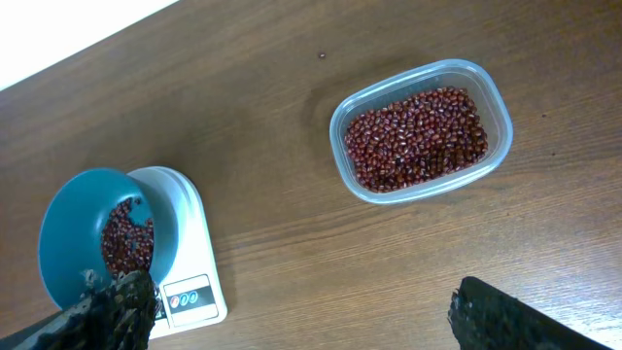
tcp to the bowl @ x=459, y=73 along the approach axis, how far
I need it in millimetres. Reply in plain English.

Something like 246 mm.

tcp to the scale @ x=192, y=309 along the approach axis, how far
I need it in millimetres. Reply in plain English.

Something like 216 mm.

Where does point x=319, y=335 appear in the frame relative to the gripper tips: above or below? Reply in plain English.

Point x=319, y=335 appears below the gripper tips in the frame.

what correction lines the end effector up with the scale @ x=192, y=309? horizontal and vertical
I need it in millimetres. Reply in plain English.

Jog 147 mm left and 248 mm down.

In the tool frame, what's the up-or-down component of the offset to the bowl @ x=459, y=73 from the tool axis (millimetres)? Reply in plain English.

You need 34 mm up.

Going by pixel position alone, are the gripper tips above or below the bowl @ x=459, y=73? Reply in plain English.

The gripper tips appear below the bowl @ x=459, y=73 in the camera image.

